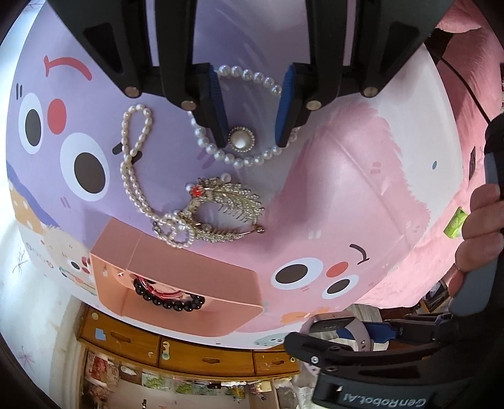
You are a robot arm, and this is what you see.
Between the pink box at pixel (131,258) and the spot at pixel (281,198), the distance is 13.9 cm.
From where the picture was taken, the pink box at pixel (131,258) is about 13.3 cm away.
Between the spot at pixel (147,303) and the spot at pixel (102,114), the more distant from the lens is the spot at pixel (147,303).
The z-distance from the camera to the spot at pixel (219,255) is 18.7 cm.
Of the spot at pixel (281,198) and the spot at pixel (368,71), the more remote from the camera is the spot at pixel (281,198).
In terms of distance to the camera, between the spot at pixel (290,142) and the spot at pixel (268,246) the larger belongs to the spot at pixel (268,246).
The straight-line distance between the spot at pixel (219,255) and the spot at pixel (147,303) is 14.5 cm.
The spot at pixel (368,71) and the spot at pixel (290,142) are 9.0 cm apart.
